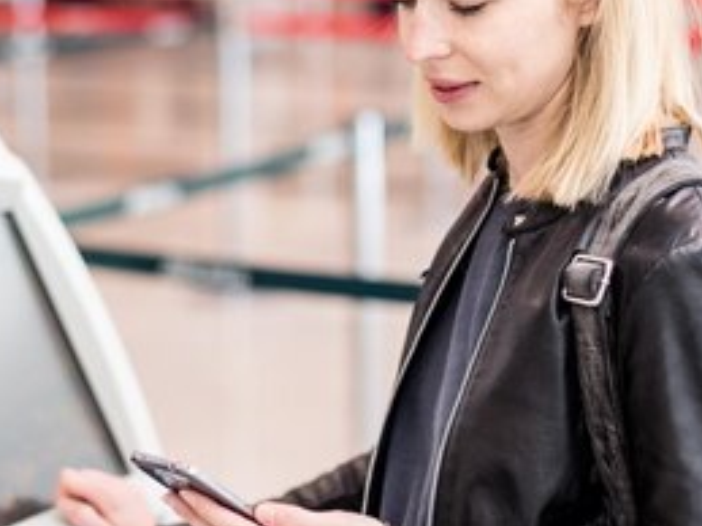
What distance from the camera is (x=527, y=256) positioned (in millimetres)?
1889

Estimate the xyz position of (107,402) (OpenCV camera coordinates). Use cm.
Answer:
(-27, 15, 247)

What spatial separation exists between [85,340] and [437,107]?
1.99ft

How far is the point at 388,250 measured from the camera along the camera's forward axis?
351 inches

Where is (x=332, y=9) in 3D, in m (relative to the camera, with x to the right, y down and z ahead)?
(-0.15, -2.00, 17.75)

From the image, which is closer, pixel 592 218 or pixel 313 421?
pixel 592 218

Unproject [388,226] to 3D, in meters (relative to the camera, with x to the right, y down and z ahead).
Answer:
(0.16, -0.15, 9.45)

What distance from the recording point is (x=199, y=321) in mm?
7926

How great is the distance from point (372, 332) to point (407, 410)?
13.1 feet

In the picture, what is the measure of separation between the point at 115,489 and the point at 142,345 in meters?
5.30

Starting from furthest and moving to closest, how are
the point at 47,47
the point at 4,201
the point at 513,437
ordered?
the point at 47,47 → the point at 4,201 → the point at 513,437

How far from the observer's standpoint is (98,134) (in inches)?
488

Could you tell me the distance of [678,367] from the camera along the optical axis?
1749 millimetres

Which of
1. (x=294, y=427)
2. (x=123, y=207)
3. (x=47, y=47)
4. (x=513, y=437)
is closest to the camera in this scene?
(x=513, y=437)

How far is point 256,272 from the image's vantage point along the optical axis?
5191mm

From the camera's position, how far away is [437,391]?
1960 mm

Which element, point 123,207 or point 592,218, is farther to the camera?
point 123,207

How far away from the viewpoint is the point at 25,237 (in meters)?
2.42

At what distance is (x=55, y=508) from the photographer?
2343mm

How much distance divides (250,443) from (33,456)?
3981 millimetres

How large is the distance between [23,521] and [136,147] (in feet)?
31.5

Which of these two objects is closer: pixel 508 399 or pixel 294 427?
pixel 508 399

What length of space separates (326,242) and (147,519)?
7.05m
